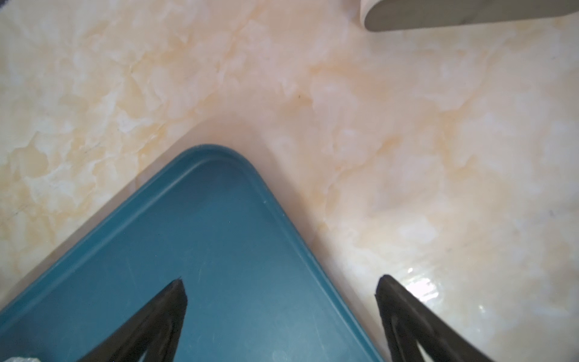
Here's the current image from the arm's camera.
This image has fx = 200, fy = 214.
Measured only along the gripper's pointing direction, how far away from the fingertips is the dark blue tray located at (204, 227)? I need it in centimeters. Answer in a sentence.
To be level with the dark blue tray, the gripper must still advance 4.6 centimeters.
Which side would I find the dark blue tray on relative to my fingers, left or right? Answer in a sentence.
To bring the tool in line with the dark blue tray, nudge it left.
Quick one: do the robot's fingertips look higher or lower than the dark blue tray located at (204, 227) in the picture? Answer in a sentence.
The robot's fingertips are lower in the picture.
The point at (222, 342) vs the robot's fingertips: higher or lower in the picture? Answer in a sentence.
The point at (222, 342) is lower in the picture.
